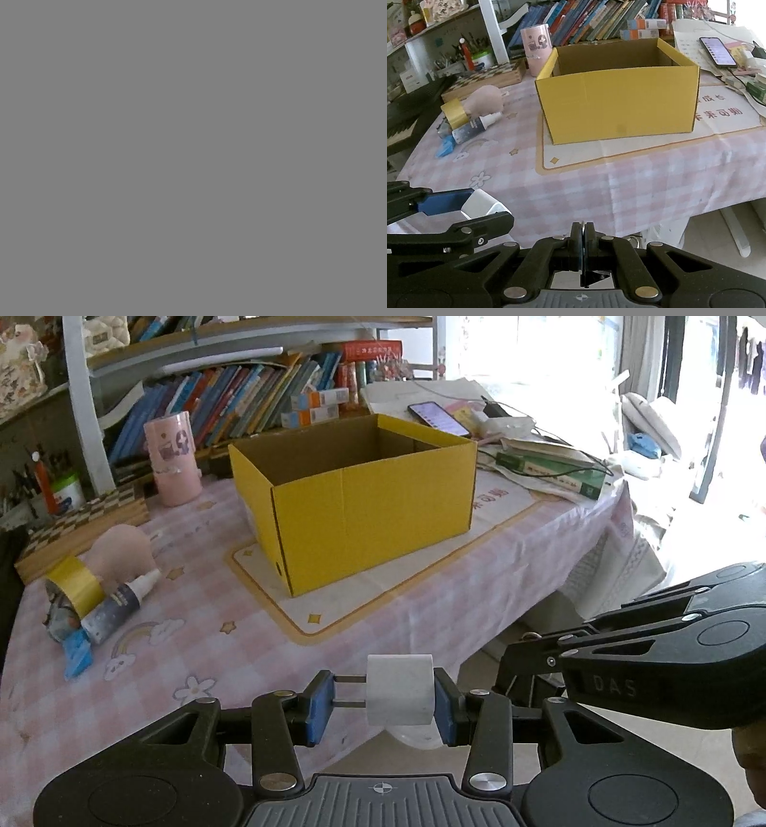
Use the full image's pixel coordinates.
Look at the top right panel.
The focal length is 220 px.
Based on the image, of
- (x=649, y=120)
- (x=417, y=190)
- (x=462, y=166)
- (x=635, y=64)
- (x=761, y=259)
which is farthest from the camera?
(x=761, y=259)

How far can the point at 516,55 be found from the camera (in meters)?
0.78

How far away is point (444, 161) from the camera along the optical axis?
405 millimetres

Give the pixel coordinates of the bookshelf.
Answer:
(588,17)

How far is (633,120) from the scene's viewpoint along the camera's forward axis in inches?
13.21

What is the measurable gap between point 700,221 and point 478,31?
1434 mm

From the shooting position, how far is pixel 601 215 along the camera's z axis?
0.36m

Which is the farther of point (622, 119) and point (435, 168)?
point (435, 168)

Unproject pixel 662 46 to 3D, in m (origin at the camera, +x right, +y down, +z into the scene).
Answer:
(0.179, -0.234, 0.414)

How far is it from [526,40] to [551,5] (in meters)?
0.25

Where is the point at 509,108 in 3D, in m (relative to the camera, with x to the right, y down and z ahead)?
(-0.165, -0.113, 0.527)

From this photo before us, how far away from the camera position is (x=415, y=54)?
736mm

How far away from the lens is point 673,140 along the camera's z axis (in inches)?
13.19

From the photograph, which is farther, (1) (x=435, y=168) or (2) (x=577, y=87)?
(1) (x=435, y=168)

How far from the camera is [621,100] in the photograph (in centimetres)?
31.5

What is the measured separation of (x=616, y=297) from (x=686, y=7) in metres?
1.02

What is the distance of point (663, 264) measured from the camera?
65 mm

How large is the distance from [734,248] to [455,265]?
1.17 metres
